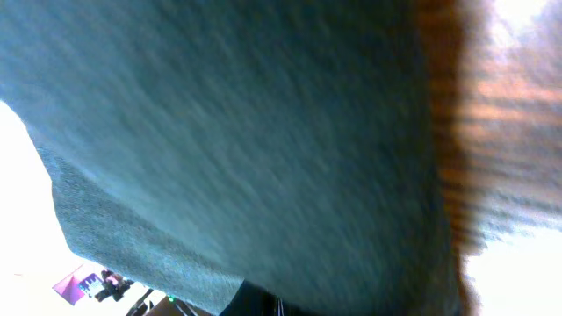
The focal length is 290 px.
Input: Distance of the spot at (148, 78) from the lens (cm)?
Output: 6.5 centimeters
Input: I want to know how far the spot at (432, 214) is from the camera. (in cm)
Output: 7.1 centimeters
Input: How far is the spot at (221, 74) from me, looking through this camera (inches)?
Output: 2.4 inches
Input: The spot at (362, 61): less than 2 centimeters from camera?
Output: no
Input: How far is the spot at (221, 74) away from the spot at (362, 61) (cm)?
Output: 2.9 centimeters
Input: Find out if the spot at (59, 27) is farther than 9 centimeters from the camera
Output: no
